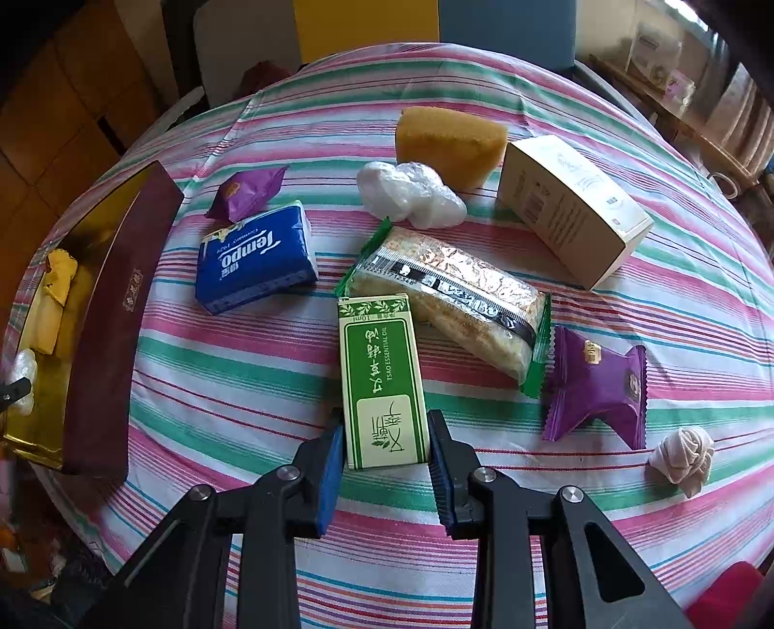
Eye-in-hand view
**Question:** If paper is unrolled rightward across the image from beyond both, which of the white plastic wad or the blue tissue pack vanishes under it first?
**Answer:** the blue tissue pack

**Question:** Ranked by vertical place in the image, with rank 1 nearest the top edge, which of the blue tissue pack or the yellow sponge has the higher-numbered rank?
**Answer:** the blue tissue pack

**Question:** Which direction, right or left, would a camera pan that heads away from the blue tissue pack?
**Answer:** right

**Question:** Suppose the wrist-camera picture is spun 180 degrees. Of the green wrapper or the white plastic wad, which ends up closer to the image's top?
**Answer:** the green wrapper

**Question:** With y measured downward from the top of the image, whose center has the lower y number, the white plastic wad or the green wrapper?
**Answer:** the white plastic wad

